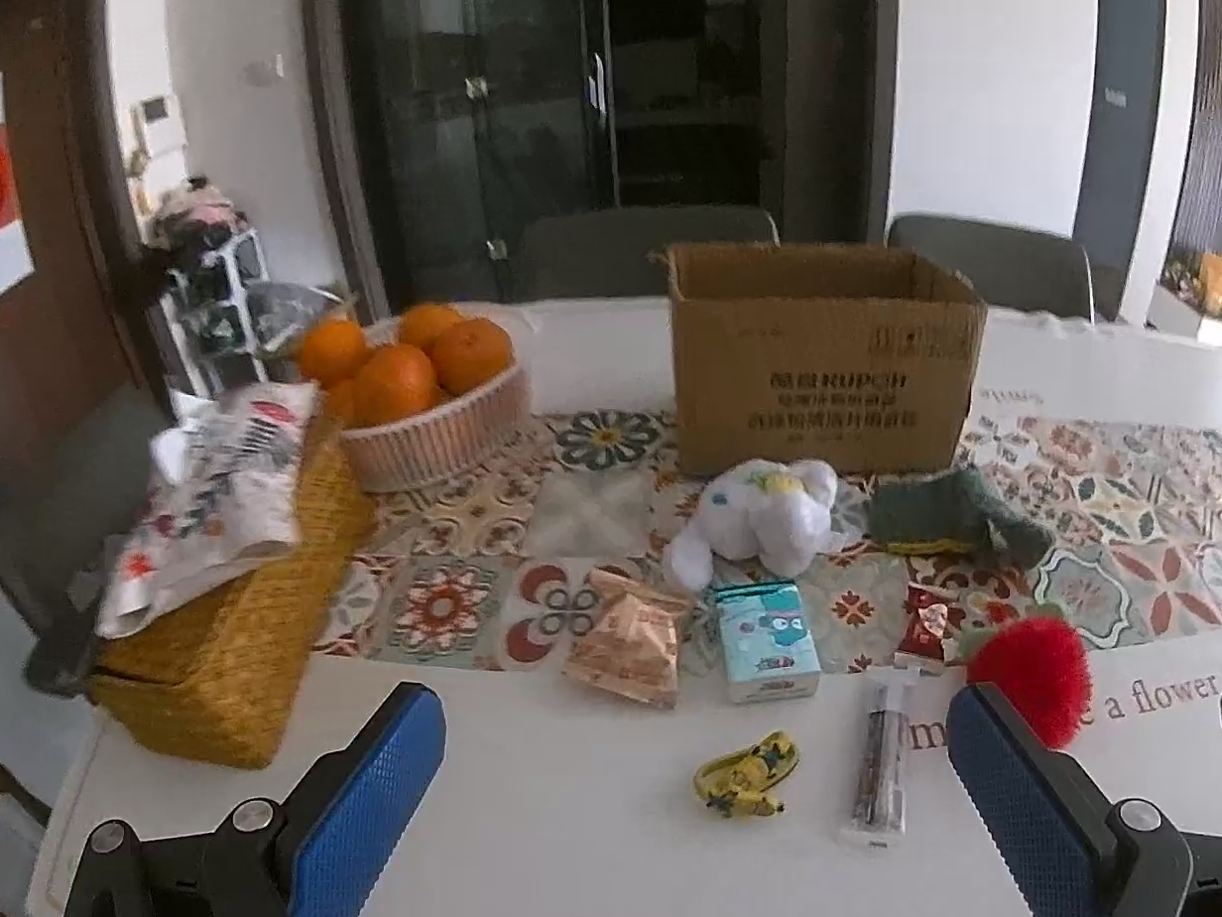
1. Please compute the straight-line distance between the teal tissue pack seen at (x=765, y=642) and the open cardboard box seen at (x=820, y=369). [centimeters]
~19.9 cm
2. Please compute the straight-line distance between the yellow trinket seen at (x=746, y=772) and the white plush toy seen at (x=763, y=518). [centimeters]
~15.9 cm
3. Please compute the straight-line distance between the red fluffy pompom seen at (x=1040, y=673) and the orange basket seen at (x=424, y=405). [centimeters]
~46.8 cm
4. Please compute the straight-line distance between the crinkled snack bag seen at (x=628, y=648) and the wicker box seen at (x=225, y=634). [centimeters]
~24.0 cm
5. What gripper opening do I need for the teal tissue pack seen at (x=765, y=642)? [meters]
~0.053 m
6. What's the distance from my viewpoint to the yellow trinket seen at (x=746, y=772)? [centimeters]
~28.4 cm
